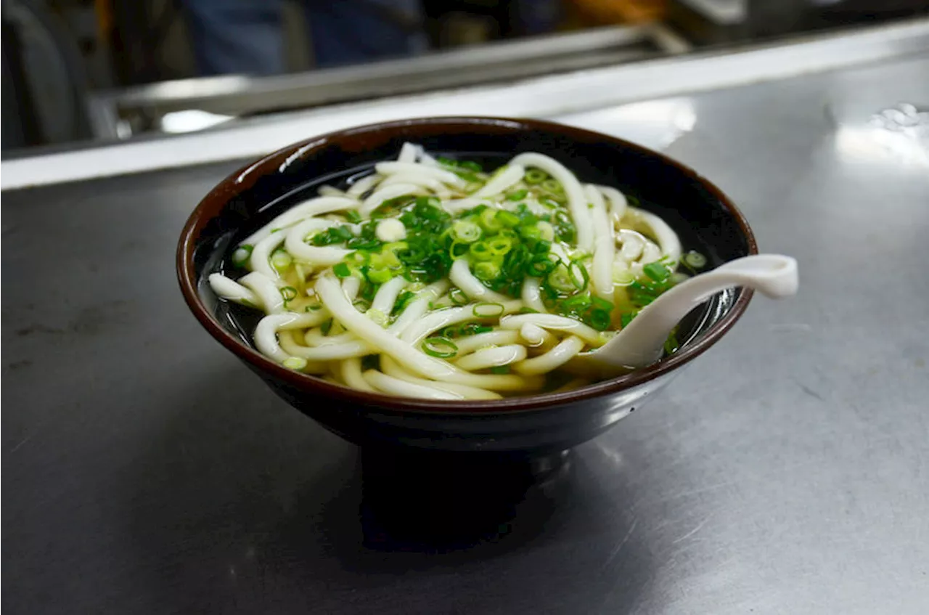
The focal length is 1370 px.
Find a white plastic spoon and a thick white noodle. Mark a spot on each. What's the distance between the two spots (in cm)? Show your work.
White plastic spoon: at (689, 298), depth ≈ 42.5 cm
Thick white noodle: at (378, 333), depth ≈ 47.4 cm
Offset in the image plane ≈ 10.0 cm
Depth offset = 47.4 - 42.5 = 4.9 cm
Total distance = sqrt(offset in the image plane^2 + depth offset^2) = sqrt(10.0^2 + 4.9^2) = 11.1 cm
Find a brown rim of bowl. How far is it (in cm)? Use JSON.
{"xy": [427, 405], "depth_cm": 40.2}
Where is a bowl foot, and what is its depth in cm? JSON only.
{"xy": [454, 496], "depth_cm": 48.7}
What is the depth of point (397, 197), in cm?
55.6
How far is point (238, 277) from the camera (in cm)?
51.0
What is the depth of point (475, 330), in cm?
48.9
